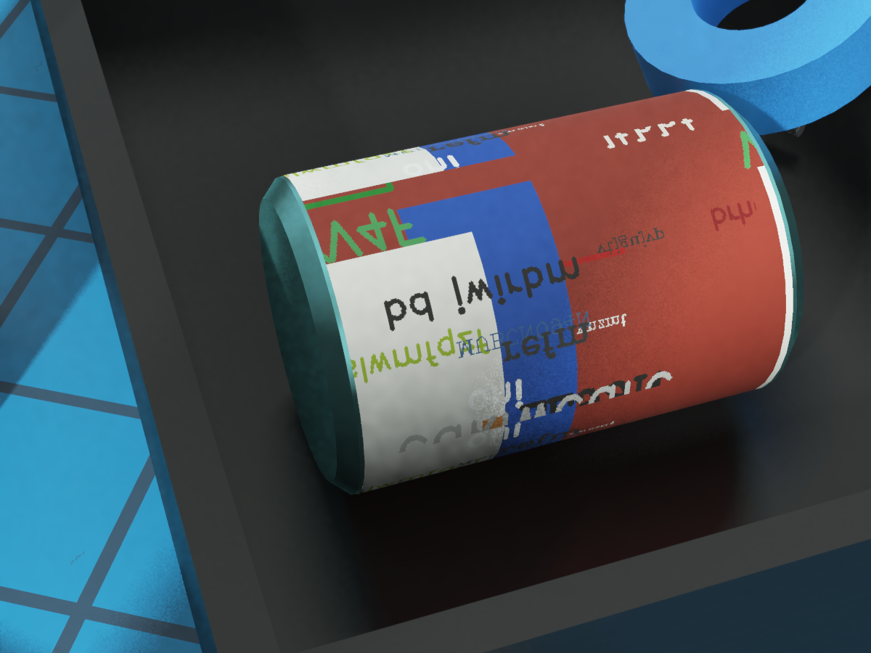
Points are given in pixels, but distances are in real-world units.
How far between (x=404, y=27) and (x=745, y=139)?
0.187 meters

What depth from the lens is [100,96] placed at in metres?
0.345

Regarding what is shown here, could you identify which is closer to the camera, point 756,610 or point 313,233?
point 756,610

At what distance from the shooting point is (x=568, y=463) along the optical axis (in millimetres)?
361

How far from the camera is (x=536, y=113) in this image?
1.506 feet

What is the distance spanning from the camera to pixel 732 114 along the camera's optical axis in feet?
1.108

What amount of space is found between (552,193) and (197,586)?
11.5 cm

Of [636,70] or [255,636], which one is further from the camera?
[636,70]

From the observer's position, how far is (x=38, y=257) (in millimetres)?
418

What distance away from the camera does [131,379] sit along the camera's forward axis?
1.208 feet

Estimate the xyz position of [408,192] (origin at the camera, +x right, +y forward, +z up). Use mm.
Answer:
(-6, 318, 29)

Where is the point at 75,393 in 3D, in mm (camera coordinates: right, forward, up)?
(-92, 382, -17)

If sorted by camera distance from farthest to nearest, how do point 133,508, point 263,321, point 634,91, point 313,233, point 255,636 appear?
point 634,91, point 263,321, point 133,508, point 313,233, point 255,636

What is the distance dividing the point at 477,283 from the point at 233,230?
12.9 cm

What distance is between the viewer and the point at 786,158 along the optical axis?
444 mm

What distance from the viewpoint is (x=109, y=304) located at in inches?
15.92

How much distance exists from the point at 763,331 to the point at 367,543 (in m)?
0.102

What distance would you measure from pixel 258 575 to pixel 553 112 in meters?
0.188

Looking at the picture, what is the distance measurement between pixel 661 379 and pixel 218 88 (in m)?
0.200

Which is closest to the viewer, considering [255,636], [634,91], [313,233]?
[255,636]

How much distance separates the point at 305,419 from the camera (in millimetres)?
356

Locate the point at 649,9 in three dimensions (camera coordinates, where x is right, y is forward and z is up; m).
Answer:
(0.054, 0.379, 0.080)
